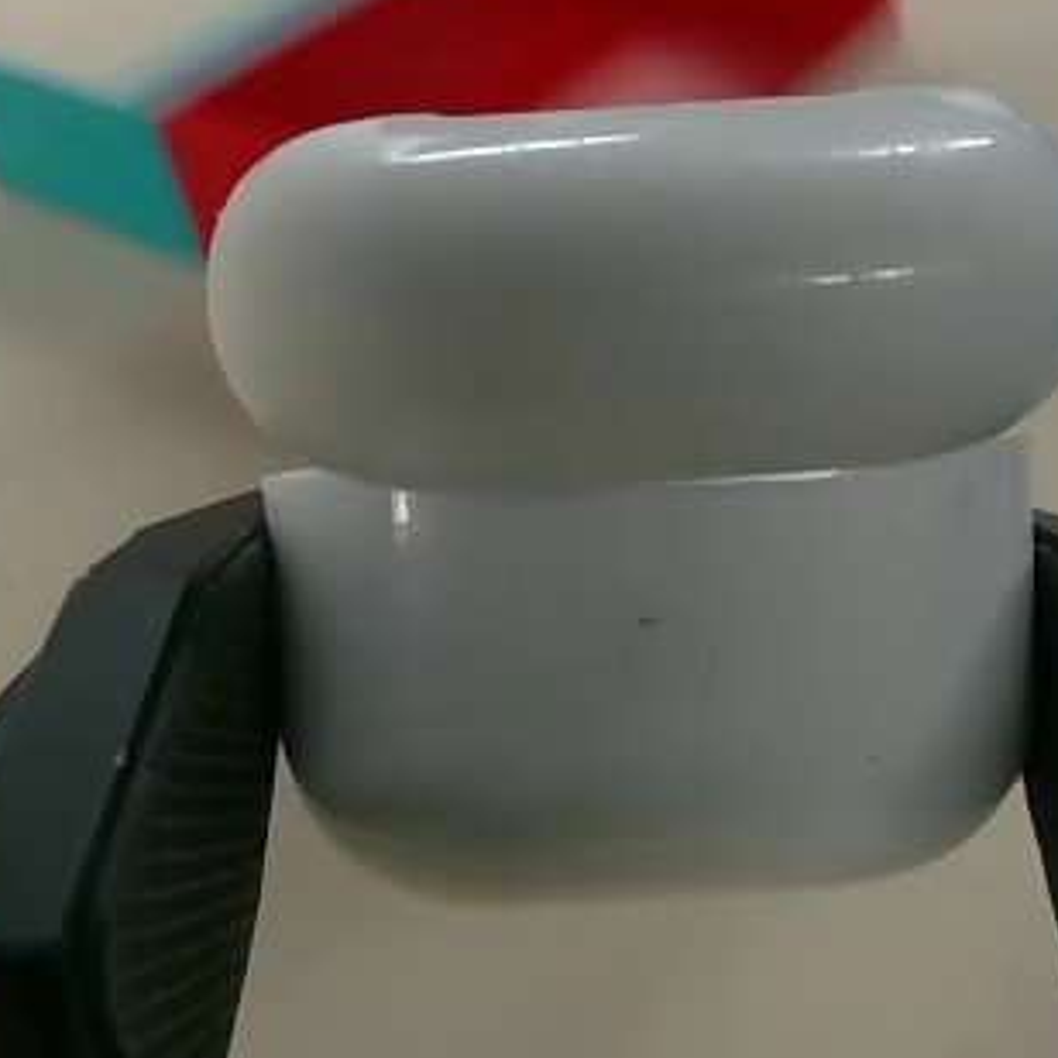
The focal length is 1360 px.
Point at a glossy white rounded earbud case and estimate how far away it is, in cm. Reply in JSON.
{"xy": [650, 554], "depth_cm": 8.4}
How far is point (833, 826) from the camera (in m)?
0.085
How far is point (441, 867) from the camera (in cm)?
8.8
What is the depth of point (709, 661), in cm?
8.4
